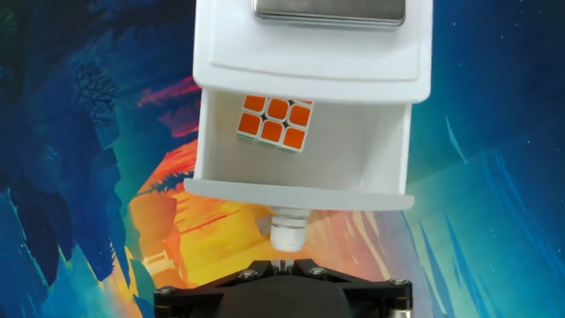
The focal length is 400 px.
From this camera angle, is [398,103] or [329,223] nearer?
[398,103]

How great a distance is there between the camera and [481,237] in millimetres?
495

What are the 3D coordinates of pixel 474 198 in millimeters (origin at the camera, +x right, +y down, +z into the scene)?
(234, 42, 497)

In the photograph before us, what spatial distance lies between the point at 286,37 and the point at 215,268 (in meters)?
0.29

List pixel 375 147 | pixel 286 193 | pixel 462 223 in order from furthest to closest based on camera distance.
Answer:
pixel 462 223, pixel 375 147, pixel 286 193

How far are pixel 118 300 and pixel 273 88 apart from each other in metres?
0.32

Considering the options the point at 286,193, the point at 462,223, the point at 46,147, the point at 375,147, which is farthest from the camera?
the point at 462,223

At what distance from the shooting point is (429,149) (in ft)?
1.62

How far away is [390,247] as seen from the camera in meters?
0.48

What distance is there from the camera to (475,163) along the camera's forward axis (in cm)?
49.9

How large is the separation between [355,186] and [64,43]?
35.8 centimetres

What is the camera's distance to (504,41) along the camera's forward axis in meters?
0.51

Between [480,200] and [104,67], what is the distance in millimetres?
475

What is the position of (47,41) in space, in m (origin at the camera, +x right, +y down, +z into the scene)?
(-0.267, -0.137, 0.446)

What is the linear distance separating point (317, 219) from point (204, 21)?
0.28 metres

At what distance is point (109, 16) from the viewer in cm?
45.5

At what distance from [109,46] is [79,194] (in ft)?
0.56

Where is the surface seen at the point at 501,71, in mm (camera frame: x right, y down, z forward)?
(275, -118, 509)

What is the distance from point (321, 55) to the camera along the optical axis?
279 mm

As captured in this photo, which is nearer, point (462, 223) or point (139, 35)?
point (139, 35)

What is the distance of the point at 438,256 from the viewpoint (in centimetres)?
48.9

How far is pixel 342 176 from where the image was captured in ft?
1.25

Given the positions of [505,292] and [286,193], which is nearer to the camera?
[286,193]
